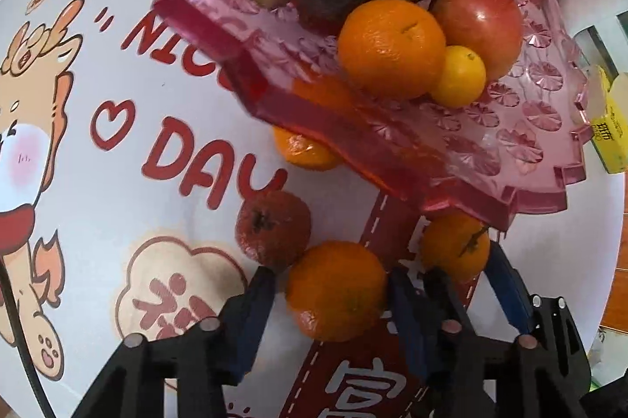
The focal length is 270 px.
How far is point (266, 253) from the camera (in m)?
0.104
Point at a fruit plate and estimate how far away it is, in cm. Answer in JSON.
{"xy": [502, 157], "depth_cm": 10.6}
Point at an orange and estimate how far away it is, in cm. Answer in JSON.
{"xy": [337, 283], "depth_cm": 9.9}
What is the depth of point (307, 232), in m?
0.110
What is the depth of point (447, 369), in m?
0.061
